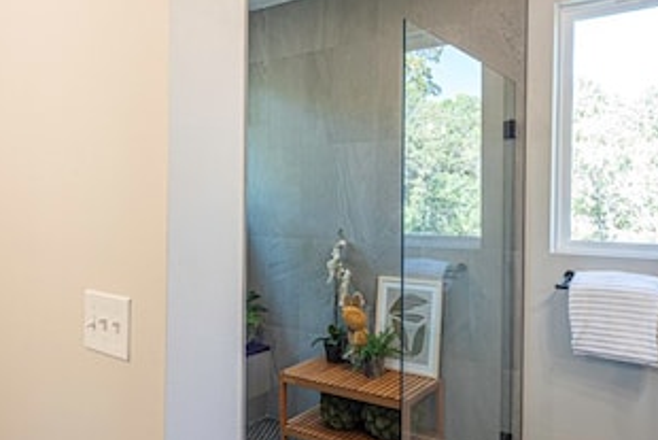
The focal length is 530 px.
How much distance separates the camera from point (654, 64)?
203 cm

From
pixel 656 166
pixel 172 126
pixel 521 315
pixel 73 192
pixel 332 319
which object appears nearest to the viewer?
pixel 172 126

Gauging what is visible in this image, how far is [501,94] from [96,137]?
1787 millimetres

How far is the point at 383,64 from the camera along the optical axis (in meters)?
2.85

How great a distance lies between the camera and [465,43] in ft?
7.78

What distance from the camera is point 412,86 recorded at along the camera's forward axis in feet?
7.03

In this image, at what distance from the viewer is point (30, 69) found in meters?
1.30

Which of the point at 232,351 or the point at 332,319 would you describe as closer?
the point at 232,351

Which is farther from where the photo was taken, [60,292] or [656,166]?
[656,166]

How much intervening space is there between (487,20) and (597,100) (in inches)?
25.9

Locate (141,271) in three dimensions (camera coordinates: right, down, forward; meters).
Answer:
(-0.33, 0.09, 1.03)

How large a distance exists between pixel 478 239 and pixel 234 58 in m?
1.53

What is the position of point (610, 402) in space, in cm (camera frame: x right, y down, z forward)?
(121, 78, 212)

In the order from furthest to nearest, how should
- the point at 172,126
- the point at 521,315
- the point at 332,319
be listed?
the point at 332,319
the point at 521,315
the point at 172,126

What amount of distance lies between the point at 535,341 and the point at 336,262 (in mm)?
1171

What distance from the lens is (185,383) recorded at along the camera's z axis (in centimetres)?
103

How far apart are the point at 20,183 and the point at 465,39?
75.1 inches

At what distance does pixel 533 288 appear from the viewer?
7.67ft

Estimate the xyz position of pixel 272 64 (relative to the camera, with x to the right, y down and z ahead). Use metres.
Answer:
(-0.31, -0.96, 3.32)

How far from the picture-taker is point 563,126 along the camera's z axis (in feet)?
7.36

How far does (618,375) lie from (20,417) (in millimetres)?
2086

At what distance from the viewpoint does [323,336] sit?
3.08 meters

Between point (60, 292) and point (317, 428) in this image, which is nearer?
point (60, 292)
